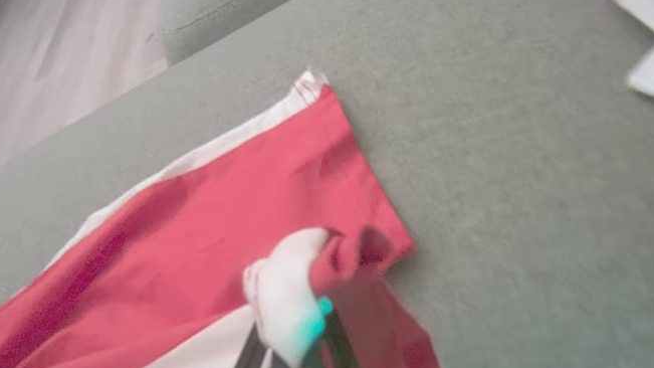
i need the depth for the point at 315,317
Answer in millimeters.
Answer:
79 mm
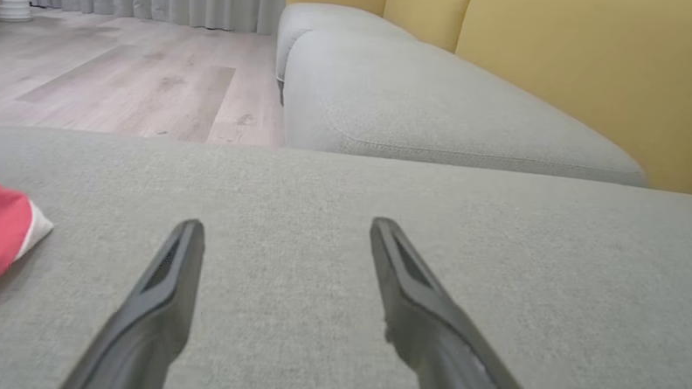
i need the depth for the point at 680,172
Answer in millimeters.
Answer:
763 mm
